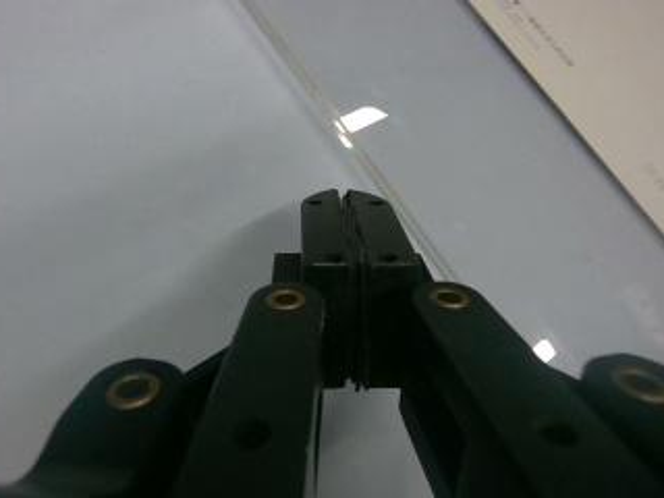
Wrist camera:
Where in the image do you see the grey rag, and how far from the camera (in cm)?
can't see any grey rag
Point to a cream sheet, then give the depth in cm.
[640, 102], 15.8 cm
